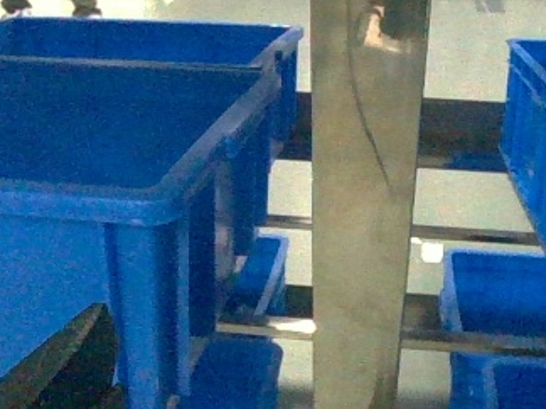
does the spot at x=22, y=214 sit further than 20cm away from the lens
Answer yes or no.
Yes.
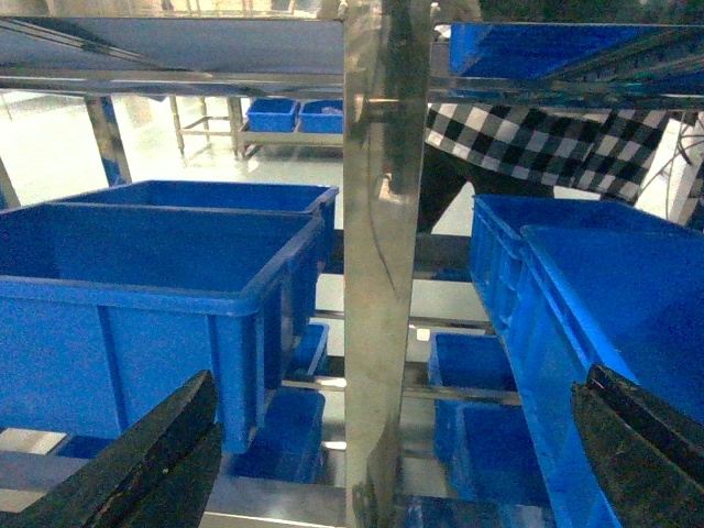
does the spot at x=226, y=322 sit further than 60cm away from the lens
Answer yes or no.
No.
